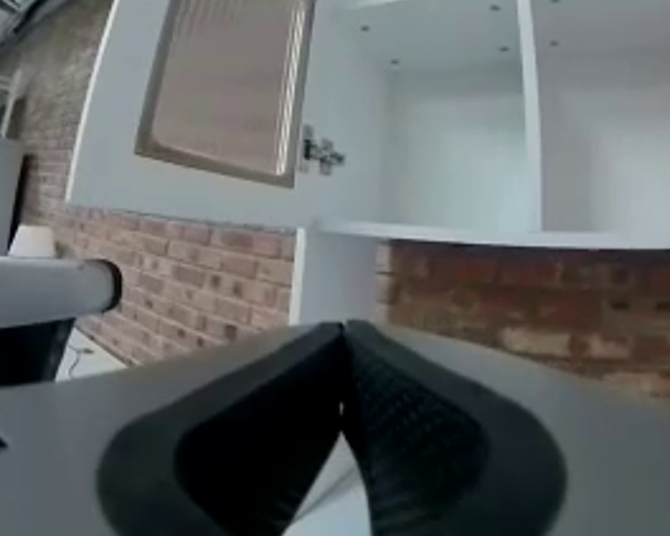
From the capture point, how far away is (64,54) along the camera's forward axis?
1653 mm

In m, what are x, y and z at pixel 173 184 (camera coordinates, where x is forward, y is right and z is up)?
(0.319, -0.142, 0.067)

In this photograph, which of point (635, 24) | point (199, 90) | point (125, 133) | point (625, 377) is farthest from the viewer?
point (625, 377)

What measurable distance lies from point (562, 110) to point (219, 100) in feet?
1.74

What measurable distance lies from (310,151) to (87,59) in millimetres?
1754

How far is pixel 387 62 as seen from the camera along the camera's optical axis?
61.4cm

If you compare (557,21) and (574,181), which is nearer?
(557,21)

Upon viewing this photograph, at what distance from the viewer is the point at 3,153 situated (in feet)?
5.27

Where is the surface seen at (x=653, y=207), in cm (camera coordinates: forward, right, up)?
(48.2, 48.0, 5.8)

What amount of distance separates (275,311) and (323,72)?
1.927ft

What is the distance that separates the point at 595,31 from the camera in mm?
420

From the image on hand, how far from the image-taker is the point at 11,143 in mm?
1626

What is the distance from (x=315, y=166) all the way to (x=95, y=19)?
192.0cm

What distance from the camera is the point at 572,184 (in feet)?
1.77

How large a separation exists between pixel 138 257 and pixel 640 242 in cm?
126.8

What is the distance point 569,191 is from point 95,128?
24.65 inches

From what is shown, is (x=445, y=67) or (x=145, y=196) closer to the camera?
(x=145, y=196)

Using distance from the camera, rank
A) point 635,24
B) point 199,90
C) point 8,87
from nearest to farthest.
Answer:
point 199,90
point 635,24
point 8,87

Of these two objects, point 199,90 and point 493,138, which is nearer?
point 199,90

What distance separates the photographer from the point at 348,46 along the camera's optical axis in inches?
20.36

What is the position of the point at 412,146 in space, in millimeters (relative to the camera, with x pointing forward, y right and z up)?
(659, 141, 214)

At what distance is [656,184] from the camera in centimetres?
47.5

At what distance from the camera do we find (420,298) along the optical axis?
0.74 metres
